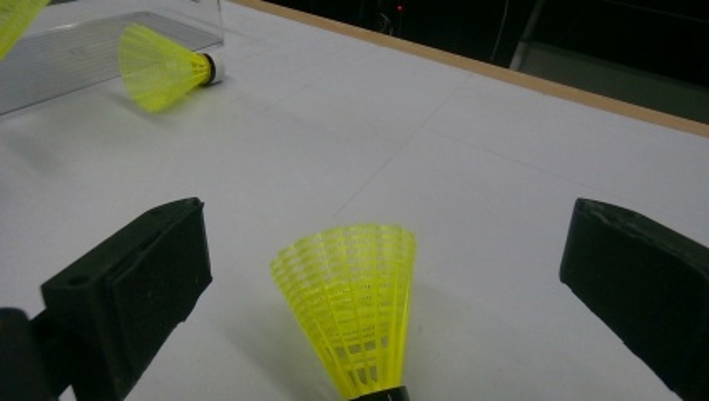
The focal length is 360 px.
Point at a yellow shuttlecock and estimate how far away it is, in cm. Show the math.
Position in the image: (343, 271)
Edges: (292, 308), (407, 314)
Size in pixels = √((407 - 292)² + (314 - 308)²) = 115 px
True size ≈ 4.4 cm
Depth = focal length · true size / size in pixels = 360 · 4.4 / 115 = 13.8 cm
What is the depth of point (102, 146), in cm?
25.5
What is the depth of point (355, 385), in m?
0.125
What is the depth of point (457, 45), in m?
1.585
